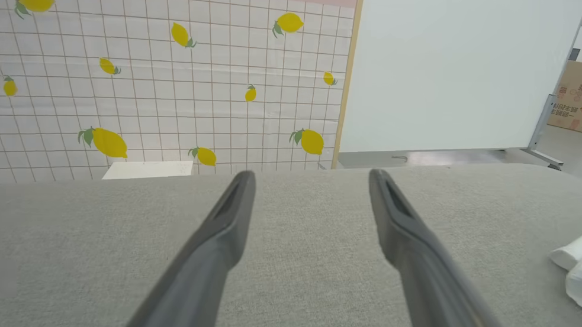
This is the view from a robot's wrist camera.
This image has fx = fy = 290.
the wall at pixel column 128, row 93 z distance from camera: 30.8 inches
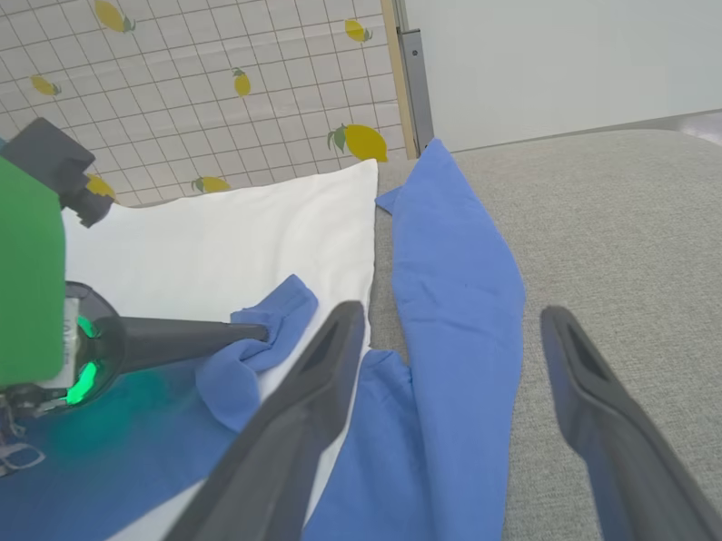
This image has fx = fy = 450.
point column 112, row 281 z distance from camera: 14.4 inches
